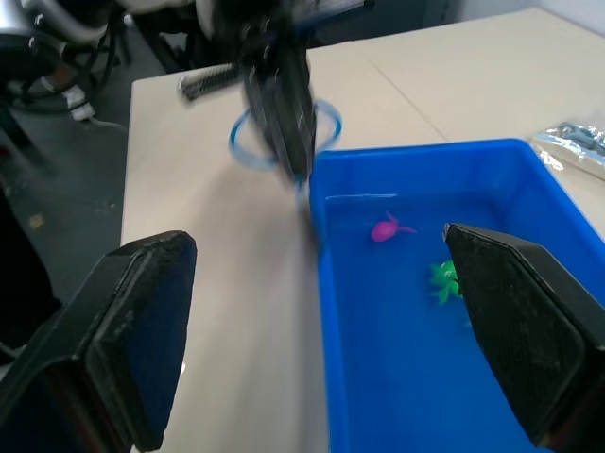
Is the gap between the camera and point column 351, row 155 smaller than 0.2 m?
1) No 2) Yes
1
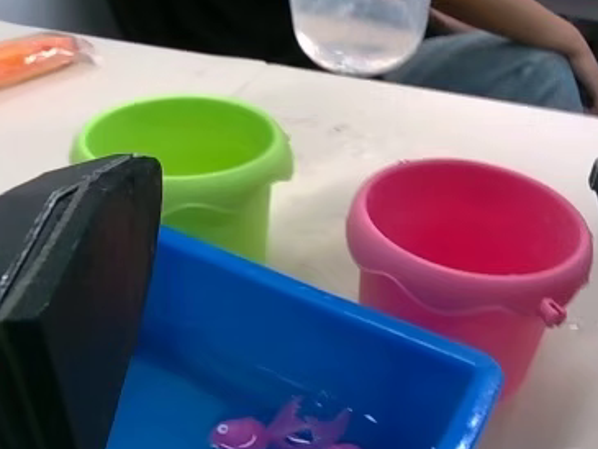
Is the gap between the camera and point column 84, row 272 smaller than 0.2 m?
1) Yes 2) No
1
